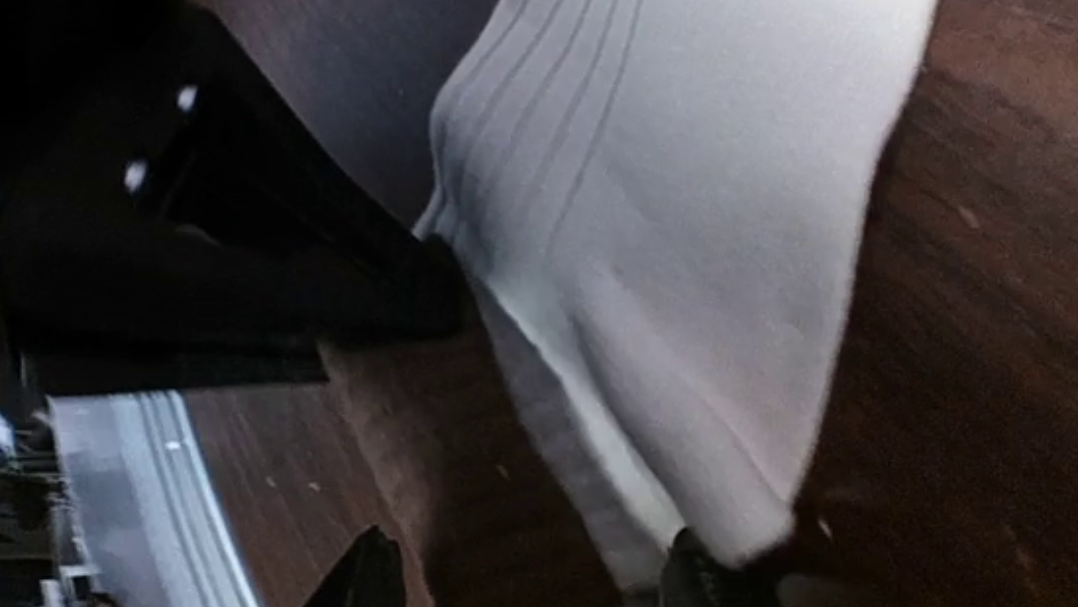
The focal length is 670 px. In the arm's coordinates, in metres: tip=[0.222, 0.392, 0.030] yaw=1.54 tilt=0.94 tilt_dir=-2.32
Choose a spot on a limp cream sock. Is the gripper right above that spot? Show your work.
Limp cream sock: pixel (660, 126)
Spot straight below the gripper: (599, 536)
Gap right in the image ≈ 0.015 m
Gap up in the image ≈ 0.067 m
Image right, in the arm's axes = (cos(yaw), sin(yaw)) = (cos(1.54), sin(1.54)) = (0.031, 1.000)
Image up, in the arm's axes = (-sin(yaw), cos(yaw)) = (-1.000, 0.031)
Move = gap right × image right + gap up × image up = 0.015 × (0.031, 1.000) + 0.067 × (-1.000, 0.031) = (-0.067, 0.017) m
New position = tip + move = (0.222, 0.392) + (-0.067, 0.017) = (0.155, 0.409) m
Length of the move = √((-0.067)² + 0.017²) = 0.069 m
Lined up (within 0.02 m)? 0.069 ≥ 0.02, so no
